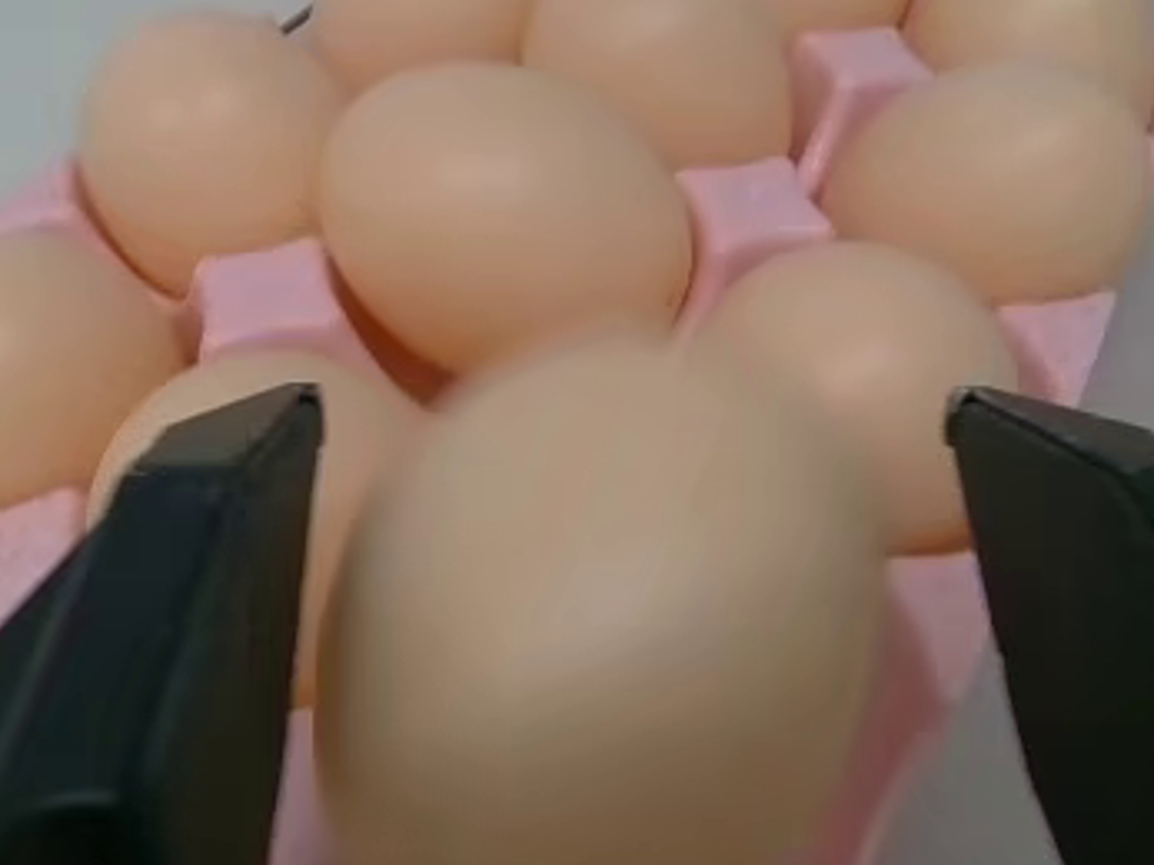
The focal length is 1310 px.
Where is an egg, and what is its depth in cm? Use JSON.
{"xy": [603, 627], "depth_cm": 8.3}
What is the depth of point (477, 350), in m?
0.156
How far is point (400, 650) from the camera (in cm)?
8.9
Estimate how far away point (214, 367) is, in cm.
13.7
